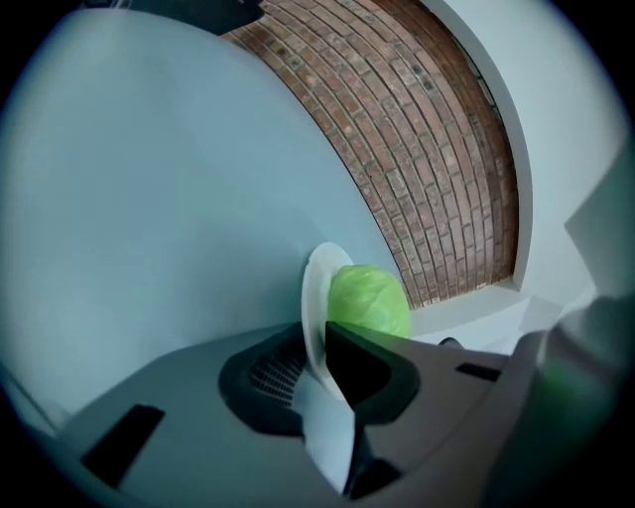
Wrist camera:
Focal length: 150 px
Operator: Please tell me the depth of pixel (379, 174) as seen from the camera.
A: 26.1 cm
B: 50.2 cm
Robot: B
Operator: Could you tell me how far apart pixel (325, 116) and pixel (190, 186) really are?
A: 58.7 cm
B: 261.1 cm
C: 27.8 cm
D: 123.8 cm
Robot: A
Operator: I'm trying to figure out if pixel (417, 323) or pixel (316, 134) is closer to the camera. Which?
A: pixel (316, 134)
B: pixel (417, 323)
Robot: A
Operator: Calculate the distance from pixel (379, 174) to pixel (316, 134).
A: 16.4 cm
B: 27.3 cm
Robot: B
Operator: Please determine whether pixel (325, 116) is closer to the camera than pixel (208, 310).
A: No
B: Yes
Robot: A
Operator: Estimate how far from the lens pixel (190, 186) is.
A: 7.3 cm
B: 12.9 cm
C: 4.1 cm
D: 2.3 cm
Robot: A
